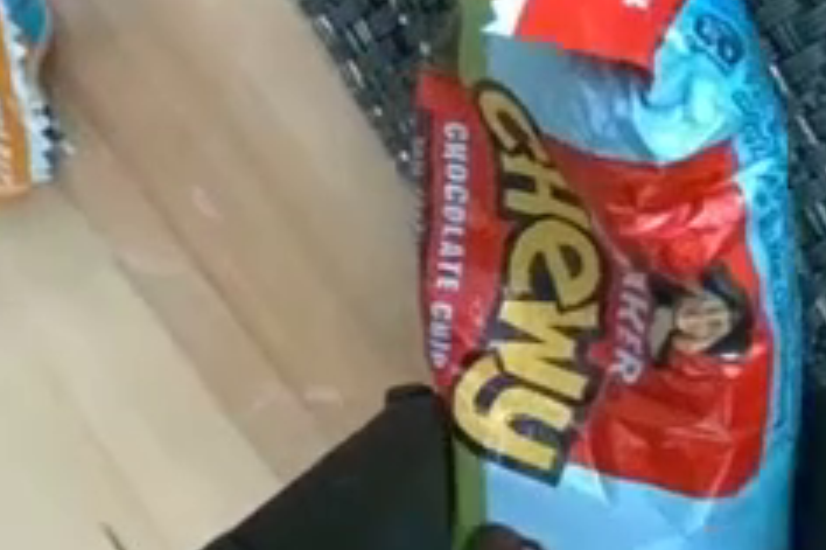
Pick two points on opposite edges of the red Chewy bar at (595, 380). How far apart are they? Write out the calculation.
Actual span ≈ 2.8 cm
Opposite edges: (440, 386), (801, 373)
Span in pixels = √((801 − 440)² + (386 − 373)²) = 361 px
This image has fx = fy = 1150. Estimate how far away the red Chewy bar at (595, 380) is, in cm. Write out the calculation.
Depth = focal length × actual span ÷ span in pixels = 1150 × 2.8 ÷ 361 = 8.9 cm
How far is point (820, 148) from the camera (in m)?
0.102
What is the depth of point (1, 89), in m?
0.108
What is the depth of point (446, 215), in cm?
9.2
